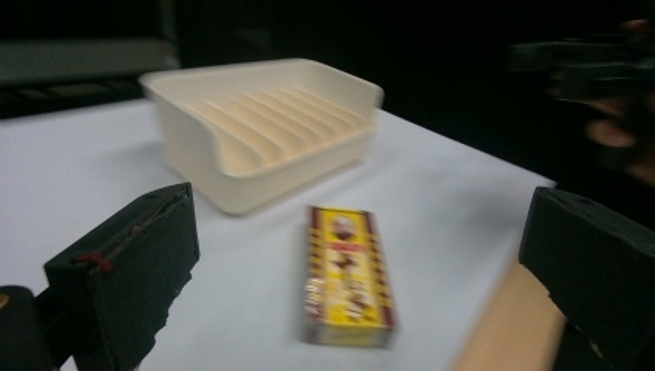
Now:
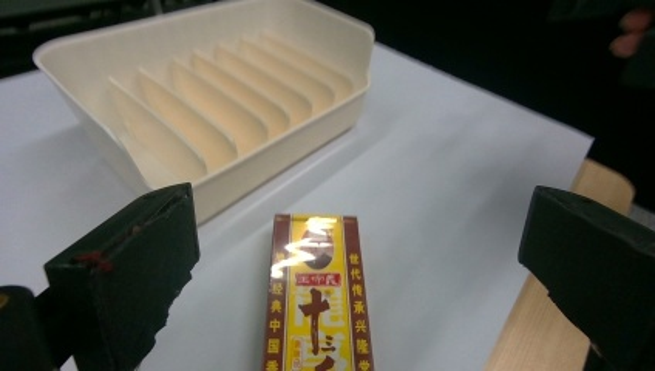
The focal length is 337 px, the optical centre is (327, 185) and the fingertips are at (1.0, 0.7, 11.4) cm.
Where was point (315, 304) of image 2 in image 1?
[345, 261]
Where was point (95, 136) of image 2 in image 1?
[171, 146]
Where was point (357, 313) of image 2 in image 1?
[379, 269]
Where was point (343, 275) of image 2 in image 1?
[366, 246]
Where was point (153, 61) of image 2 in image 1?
[216, 97]
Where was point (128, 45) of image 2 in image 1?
[202, 84]
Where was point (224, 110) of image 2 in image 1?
[269, 130]
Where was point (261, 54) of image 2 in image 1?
[294, 99]
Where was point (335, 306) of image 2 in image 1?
[362, 264]
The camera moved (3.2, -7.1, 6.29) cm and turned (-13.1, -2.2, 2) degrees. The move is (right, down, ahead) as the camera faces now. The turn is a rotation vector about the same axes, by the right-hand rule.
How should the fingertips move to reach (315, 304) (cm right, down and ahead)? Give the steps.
In image 1: (345, 261)
Lens distortion: small
With the camera's turn undone = (345, 261) rotated by (13.1, 2.2, -2) degrees = (359, 182)
Shift in y = 182 - 304 = -122 px
Pixels from centre = 182 - 185 = -3 px
Depth = (focal length * move down - pixels from centre * move ahead) / shift = (337 * (-7.1) - (-3) * 6.29) / (-122) = (-2392.7 - (-18.87)) / (-122) = -2373.83 / (-122) = 19.5 cm
Right of the camera = (x - centre x) * depth / focal length = (315 - 327) * 19.5 / 337 = -0.7 cm
Down from the camera = (y - centre y) * depth / focal length = (304 - 185) * 19.5 / 337 = 6.9 cm
From the fingertips = (right, down, depth) - fingertips = (-0.7, 6.9, 19.5) - (1.0, 0.7, 11.4) = (-1.7, 6.2, 8.1) cm
Is that point where the fingertips would close? no
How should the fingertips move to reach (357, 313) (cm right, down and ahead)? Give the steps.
In image 1: (379, 269)
Lens distortion: small
With the camera's turn undone = (379, 269) rotated by (13.1, 2.2, -2) degrees = (392, 189)
Shift in y = 189 - 313 = -124 px
Pixels from centre = 189 - 185 = 4 px
Depth = (focal length * move down - pixels from centre * move ahead) / shift = (337 * (-7.1) - 4 * 6.29) / (-124) = (-2392.7 - 25.16) / (-124) = -2417.86 / (-124) = 19.5 cm
Right of the camera = (x - centre x) * depth / focal length = (357 - 327) * 19.5 / 337 = 1.7 cm
Down from the camera = (y - centre y) * depth / focal length = (313 - 185) * 19.5 / 337 = 7.4 cm
From the fingertips = (right, down, depth) - fingertips = (1.7, 7.4, 19.5) - (1.0, 0.7, 11.4) = (0.7, 6.7, 8.1) cm
Is that point where the fingertips would close? no
